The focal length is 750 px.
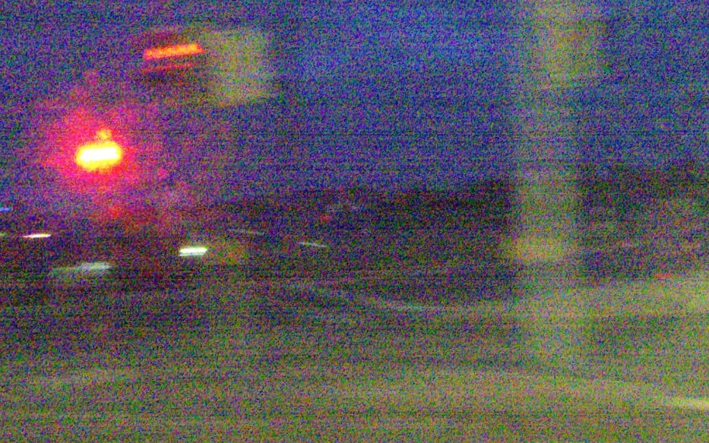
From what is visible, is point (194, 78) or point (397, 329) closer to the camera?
point (194, 78)

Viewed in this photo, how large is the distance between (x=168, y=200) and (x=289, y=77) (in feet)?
20.6

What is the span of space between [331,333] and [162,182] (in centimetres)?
1548

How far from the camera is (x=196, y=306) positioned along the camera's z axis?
12550 mm

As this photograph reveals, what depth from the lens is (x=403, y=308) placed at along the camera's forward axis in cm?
1066

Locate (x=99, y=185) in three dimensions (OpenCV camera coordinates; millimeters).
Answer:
(-4798, -679, 15314)

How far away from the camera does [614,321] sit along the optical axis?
28.0 feet

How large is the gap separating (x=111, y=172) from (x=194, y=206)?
798cm

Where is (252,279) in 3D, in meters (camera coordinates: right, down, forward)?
(-1.95, 1.11, 15.30)

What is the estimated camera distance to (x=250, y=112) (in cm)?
674

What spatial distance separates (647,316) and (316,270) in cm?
862

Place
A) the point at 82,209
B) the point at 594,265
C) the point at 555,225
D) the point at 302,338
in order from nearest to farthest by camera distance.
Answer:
the point at 555,225, the point at 302,338, the point at 82,209, the point at 594,265

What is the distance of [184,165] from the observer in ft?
76.6

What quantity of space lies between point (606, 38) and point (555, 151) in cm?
103

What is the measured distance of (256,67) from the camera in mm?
6724

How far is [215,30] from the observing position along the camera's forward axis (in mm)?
6583

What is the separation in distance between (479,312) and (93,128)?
937 centimetres

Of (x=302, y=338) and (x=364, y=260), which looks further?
(x=364, y=260)

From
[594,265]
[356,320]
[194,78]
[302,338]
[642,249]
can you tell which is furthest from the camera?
[642,249]

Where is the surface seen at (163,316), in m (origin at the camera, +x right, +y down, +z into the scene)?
(-2.71, 1.33, 11.43)

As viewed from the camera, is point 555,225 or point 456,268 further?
point 456,268

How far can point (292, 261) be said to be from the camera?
18.0m

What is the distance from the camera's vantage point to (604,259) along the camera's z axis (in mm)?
18584
